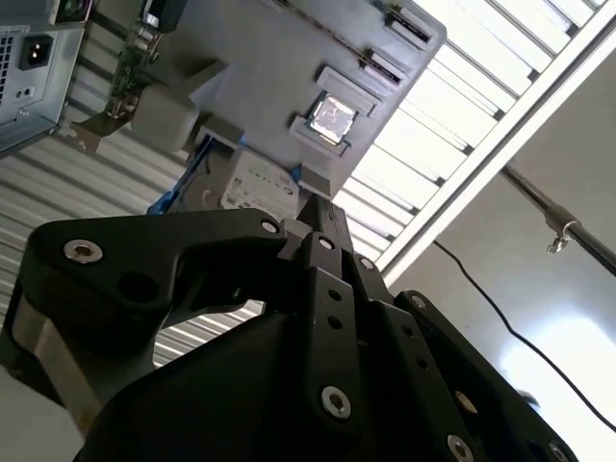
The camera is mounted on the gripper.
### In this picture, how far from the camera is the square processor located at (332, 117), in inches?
13.1 inches.

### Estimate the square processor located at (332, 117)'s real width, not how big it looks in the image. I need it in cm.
3.6 centimeters.

